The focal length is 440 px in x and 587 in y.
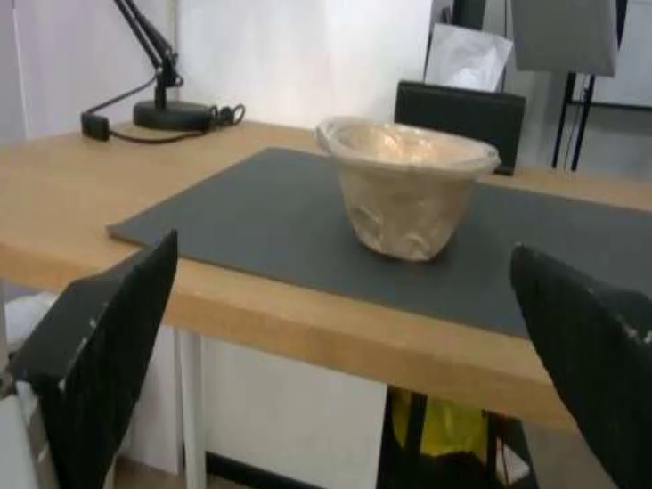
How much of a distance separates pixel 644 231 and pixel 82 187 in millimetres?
618

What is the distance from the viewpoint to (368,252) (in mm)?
361

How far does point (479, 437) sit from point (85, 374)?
1.305 meters

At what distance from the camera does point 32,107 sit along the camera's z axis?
1023 millimetres

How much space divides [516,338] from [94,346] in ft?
0.822

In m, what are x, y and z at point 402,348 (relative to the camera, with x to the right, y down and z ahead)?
(0.045, 0.046, 0.254)

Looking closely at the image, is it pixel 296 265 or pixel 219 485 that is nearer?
pixel 296 265

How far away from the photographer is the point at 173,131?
737mm

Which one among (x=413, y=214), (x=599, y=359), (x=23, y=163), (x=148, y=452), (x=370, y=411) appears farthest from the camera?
(x=148, y=452)

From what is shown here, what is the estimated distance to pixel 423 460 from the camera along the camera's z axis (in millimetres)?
1222

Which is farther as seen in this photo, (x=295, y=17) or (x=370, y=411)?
(x=370, y=411)

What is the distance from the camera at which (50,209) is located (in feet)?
1.244

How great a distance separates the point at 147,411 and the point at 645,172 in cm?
290.8

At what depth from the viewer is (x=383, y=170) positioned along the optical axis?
0.286m

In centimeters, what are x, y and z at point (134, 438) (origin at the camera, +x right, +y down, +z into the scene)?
(-54.7, 41.6, 119.4)

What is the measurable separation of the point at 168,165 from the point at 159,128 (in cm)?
22.1

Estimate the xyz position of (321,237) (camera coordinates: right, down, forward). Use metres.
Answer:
(-0.004, -0.004, 0.382)

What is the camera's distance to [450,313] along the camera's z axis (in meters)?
0.287

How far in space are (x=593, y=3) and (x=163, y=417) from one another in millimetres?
1819

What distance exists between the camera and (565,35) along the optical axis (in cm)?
179.0

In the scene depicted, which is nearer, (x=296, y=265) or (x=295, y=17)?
(x=296, y=265)

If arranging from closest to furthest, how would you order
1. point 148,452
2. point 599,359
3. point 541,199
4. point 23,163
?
point 599,359, point 23,163, point 541,199, point 148,452

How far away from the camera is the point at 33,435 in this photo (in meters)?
0.067
